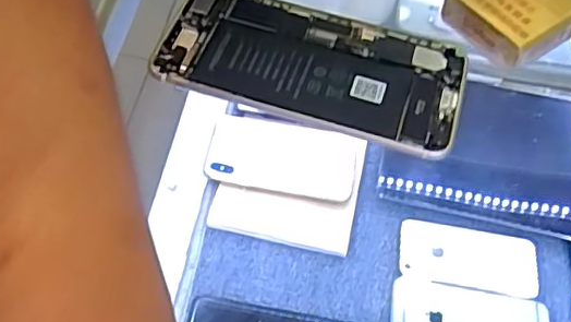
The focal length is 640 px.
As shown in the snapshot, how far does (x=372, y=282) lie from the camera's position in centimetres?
56.9

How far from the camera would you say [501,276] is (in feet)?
1.874

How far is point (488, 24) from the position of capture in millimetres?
338

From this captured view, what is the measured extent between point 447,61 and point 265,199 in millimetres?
290

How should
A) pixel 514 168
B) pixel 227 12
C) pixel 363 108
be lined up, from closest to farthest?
1. pixel 363 108
2. pixel 227 12
3. pixel 514 168

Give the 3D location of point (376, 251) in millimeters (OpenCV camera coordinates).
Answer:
(83, 82, 585)

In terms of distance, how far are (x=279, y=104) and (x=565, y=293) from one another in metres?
0.389

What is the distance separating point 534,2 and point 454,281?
0.298m

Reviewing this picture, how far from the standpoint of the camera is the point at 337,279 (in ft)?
1.859

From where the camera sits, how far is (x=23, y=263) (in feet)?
0.649

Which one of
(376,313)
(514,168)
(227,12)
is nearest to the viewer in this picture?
(227,12)

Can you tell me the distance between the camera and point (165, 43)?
1.088 feet

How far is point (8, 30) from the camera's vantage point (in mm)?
257

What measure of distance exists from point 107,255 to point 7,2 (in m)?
0.123

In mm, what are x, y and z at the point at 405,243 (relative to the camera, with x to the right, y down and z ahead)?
(109, 75, 585)

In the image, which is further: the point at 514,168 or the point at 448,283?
the point at 514,168

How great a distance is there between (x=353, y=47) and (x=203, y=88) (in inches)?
3.36

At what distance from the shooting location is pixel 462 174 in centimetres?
95.8

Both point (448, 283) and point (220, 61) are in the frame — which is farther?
point (448, 283)

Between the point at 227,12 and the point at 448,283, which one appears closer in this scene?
the point at 227,12

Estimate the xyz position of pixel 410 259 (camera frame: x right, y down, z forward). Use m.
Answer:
(0.112, 0.088, 0.576)

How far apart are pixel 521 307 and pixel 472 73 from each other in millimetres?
287

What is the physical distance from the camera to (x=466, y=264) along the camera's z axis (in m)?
0.579
